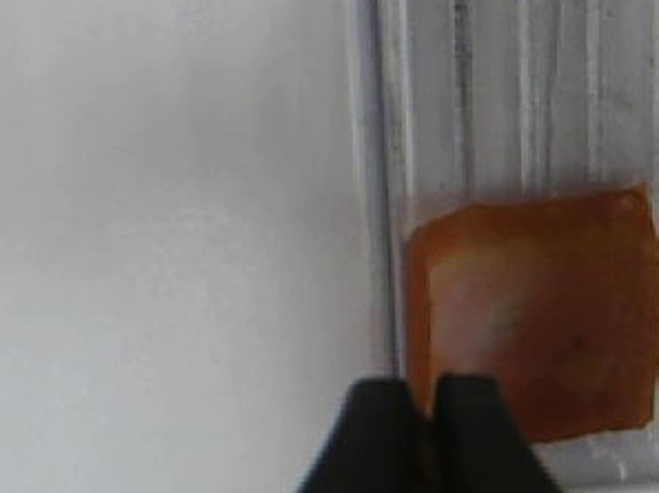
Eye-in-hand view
1. Find the depth of pixel (220, 216). (in inches) Roughly is fine. Number only.
7
2. Which is closest to the camera between pixel (478, 418) and pixel (558, 203)?
pixel (478, 418)
3. What is the distance between the camera and pixel (274, 427) (inches)? Roughly is fine. Number only.
8
4. Pixel (12, 152) is how far from the camera (inches)? Roughly is fine. Number only.
7
5. What is the depth value of pixel (347, 29) (inches)? Roughly is fine. Number only.
7
6. What's the depth to pixel (564, 158) (inches)? Roughly is fine. Number only.
7
